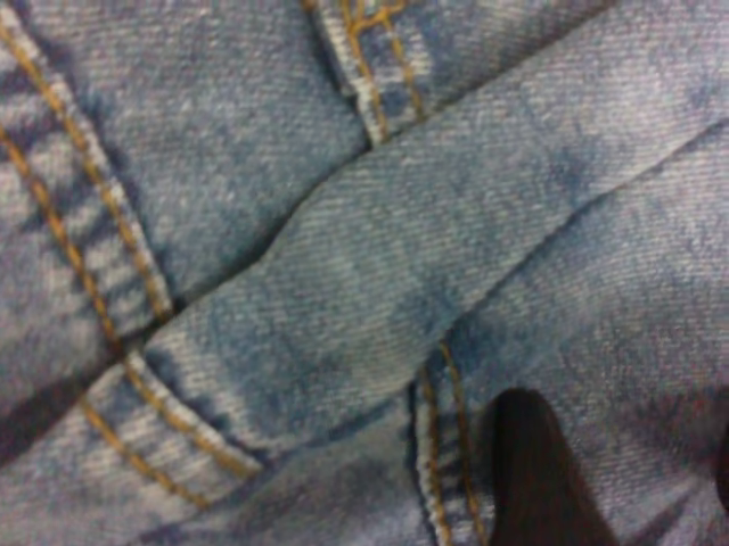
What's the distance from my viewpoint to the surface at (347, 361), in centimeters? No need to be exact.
roughly 10 centimeters
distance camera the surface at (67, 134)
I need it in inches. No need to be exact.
roughly 4 inches
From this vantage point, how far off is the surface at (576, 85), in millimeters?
roughly 103 millimeters
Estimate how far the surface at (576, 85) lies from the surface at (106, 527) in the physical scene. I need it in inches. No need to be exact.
roughly 4 inches
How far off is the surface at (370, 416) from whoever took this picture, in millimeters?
roughly 103 millimeters
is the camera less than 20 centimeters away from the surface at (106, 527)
yes
